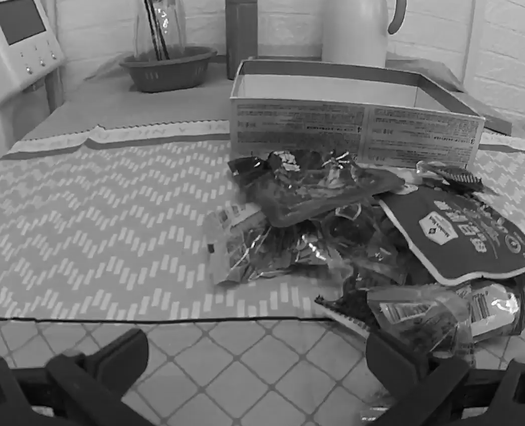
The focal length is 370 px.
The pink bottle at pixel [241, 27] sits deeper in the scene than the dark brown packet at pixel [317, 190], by 390 millimeters.
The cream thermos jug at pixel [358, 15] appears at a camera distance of 624 millimeters.
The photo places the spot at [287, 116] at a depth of 361 millimeters.
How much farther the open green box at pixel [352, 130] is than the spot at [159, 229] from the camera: 78 millimeters.
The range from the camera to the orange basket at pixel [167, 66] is 594 millimeters.
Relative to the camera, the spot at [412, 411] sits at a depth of 65 millimeters.
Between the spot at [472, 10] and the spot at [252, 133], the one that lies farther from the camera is the spot at [472, 10].
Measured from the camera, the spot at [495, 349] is 190 millimeters away.
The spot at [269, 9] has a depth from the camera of 715 millimeters.
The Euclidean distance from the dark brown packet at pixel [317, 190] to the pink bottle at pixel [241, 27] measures 524 millimeters.
